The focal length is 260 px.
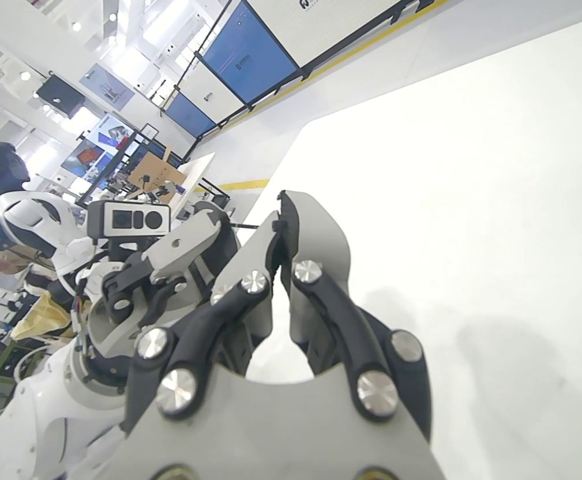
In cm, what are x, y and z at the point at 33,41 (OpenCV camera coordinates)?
(-318.6, -247.2, 299.8)

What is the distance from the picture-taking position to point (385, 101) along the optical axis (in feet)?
1.61

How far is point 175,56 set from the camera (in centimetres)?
469.2

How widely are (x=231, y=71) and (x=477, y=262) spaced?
4.39m

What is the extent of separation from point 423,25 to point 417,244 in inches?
99.48

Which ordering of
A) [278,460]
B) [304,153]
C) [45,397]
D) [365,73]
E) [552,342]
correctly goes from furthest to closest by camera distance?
[365,73]
[304,153]
[45,397]
[552,342]
[278,460]

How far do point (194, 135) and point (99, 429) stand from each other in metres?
5.78

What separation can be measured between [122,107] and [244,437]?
5.46m

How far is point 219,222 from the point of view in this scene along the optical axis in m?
0.16

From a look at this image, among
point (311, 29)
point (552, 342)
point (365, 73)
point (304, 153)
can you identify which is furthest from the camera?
point (311, 29)

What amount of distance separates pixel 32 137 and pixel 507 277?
5.97 meters

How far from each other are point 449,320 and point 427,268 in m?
0.06

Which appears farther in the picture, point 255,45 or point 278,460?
point 255,45

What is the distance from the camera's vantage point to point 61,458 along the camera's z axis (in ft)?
0.83

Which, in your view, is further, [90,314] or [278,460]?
[90,314]

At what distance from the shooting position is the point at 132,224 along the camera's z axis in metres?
0.25

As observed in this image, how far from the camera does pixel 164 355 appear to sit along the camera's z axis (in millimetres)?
74

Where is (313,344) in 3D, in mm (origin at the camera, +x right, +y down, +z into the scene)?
(8, 35, 93)

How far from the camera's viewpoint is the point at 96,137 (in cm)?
411.6

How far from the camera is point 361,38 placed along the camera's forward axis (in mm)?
2528

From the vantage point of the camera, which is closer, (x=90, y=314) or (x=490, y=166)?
(x=90, y=314)

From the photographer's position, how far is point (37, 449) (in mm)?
238

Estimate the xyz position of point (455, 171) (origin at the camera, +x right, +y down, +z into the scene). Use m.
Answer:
(0.208, -0.087, 0.305)
